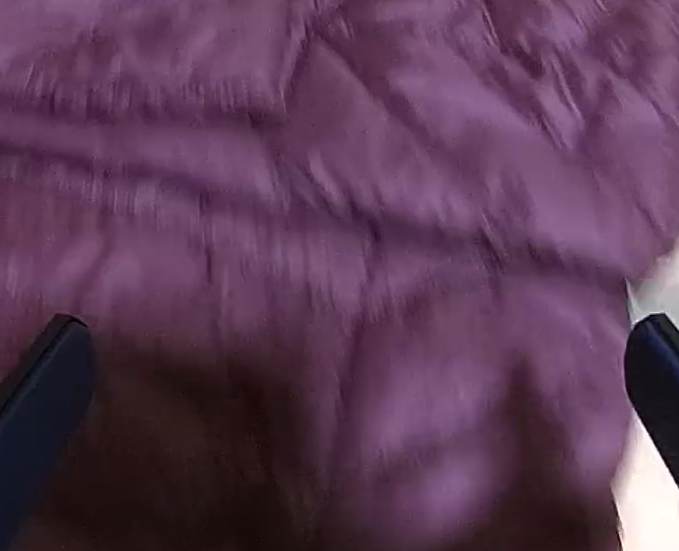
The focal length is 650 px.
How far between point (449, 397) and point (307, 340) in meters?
0.039

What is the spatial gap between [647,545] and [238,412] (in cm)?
11.7

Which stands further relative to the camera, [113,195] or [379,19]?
[379,19]

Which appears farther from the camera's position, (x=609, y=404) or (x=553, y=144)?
(x=553, y=144)

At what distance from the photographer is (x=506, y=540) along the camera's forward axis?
0.144 meters

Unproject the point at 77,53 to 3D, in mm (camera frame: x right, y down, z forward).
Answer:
(-91, -73, 199)

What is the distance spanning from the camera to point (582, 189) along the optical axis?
7.16 inches

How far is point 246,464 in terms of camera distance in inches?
6.23

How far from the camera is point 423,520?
0.480 ft

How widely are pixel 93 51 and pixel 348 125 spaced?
0.304 ft

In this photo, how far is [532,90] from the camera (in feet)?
0.663

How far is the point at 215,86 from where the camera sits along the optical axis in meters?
0.197

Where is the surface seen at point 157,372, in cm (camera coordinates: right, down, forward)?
(-4.8, 2.7, 16.6)

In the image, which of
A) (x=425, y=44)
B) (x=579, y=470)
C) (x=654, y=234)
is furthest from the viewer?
(x=425, y=44)

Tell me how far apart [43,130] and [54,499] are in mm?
114

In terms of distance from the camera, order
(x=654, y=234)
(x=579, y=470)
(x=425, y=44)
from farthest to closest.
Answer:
1. (x=425, y=44)
2. (x=654, y=234)
3. (x=579, y=470)

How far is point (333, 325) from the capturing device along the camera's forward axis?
0.171 m

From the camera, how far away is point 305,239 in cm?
18.1

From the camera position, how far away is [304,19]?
21.5cm

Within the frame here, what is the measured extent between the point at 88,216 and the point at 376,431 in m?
0.104

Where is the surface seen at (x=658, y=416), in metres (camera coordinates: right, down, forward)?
(0.053, 0.026, 0.099)

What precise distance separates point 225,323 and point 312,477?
4.7 centimetres

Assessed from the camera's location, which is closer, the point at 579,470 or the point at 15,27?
the point at 579,470
